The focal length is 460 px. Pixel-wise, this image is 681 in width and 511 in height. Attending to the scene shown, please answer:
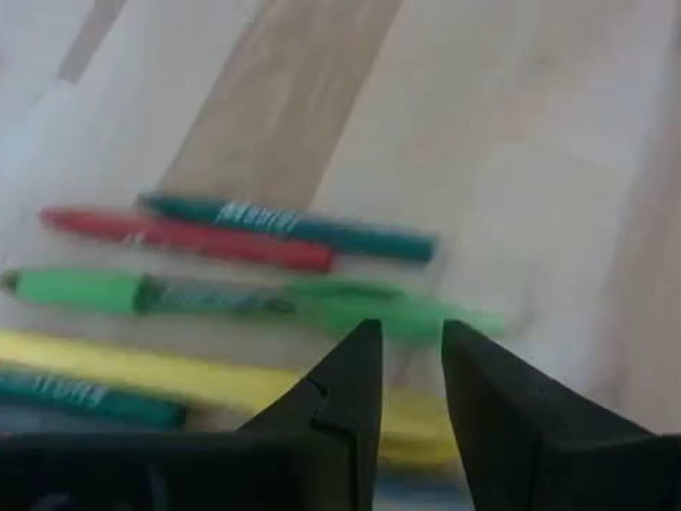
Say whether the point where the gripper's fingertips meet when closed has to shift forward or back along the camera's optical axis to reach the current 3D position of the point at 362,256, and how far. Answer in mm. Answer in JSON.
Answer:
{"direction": "forward", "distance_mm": 24}

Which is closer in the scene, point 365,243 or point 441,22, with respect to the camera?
point 365,243

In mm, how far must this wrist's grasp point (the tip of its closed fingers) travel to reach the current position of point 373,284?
24

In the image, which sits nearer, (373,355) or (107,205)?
(373,355)

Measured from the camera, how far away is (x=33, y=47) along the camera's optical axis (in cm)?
16.3

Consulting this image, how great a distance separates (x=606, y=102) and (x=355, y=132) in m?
0.079

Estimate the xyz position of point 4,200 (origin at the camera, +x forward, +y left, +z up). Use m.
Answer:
(0.148, 0.103, 0.017)

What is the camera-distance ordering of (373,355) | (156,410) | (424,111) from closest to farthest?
(373,355) < (156,410) < (424,111)

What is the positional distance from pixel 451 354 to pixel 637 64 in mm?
118

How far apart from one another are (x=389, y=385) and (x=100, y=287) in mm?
83

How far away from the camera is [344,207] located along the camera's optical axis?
13.7 centimetres

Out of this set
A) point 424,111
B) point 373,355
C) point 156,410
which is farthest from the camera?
point 424,111

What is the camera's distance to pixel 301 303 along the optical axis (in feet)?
0.410

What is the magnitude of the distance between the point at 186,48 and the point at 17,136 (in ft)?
0.199

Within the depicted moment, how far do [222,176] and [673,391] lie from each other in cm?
14.0

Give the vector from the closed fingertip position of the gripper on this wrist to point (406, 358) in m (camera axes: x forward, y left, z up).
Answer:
(0.015, -0.001, -0.008)

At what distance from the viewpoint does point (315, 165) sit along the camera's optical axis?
14.1 centimetres

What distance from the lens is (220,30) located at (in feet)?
0.518

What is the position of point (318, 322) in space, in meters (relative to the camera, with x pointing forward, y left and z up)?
(0.125, 0.006, -0.018)

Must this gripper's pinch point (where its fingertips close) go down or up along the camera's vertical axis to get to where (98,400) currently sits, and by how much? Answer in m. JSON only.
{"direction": "down", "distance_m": 0.018}

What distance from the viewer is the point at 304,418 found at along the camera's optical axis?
62 mm

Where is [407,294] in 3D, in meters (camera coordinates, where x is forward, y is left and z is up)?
(0.125, -0.019, -0.011)

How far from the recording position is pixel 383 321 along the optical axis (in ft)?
0.397

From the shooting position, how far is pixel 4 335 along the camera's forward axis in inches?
5.13

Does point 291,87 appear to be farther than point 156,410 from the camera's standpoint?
Yes

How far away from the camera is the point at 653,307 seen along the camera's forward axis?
12.1 centimetres

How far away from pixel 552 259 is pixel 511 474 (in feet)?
0.253
